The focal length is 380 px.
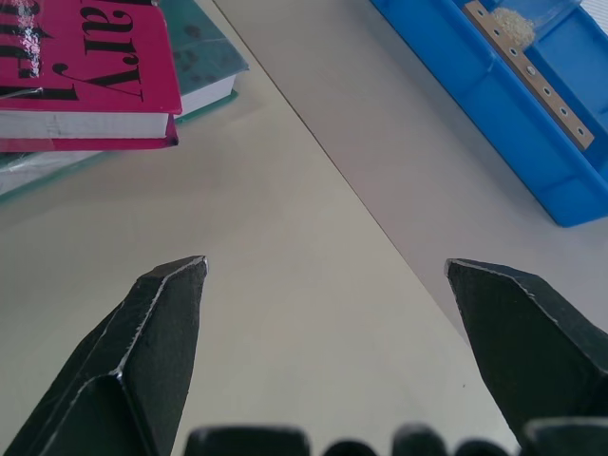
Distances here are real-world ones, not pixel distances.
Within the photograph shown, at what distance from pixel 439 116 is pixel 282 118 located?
0.547ft

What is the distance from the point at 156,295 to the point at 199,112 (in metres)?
0.224

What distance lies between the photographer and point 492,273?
0.265ft

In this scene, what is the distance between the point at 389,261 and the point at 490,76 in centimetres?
20.0

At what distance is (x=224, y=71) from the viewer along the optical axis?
0.811ft

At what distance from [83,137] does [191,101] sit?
7.2 centimetres

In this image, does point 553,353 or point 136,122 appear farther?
point 136,122

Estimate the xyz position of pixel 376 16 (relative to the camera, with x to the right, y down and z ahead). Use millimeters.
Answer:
(80, -219, 385)

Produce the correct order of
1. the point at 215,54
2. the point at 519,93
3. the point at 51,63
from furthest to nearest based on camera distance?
1. the point at 519,93
2. the point at 215,54
3. the point at 51,63

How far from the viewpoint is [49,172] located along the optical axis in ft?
0.708

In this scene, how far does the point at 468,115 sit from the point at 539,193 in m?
0.102

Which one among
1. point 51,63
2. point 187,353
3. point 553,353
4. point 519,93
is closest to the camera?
point 553,353

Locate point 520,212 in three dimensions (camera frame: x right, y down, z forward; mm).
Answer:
(212, -15, 356)

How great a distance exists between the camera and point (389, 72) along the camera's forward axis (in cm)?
36.3

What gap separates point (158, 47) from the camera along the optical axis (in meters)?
0.216

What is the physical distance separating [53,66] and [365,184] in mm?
216

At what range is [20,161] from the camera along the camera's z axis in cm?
19.4

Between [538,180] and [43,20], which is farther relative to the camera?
[538,180]

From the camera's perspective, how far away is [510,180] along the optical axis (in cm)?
36.8

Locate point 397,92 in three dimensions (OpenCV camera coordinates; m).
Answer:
(0.094, -0.129, 0.357)

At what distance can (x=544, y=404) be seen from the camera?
0.066 metres

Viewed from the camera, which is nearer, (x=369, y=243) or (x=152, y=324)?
(x=152, y=324)

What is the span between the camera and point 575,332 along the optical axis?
0.061 meters
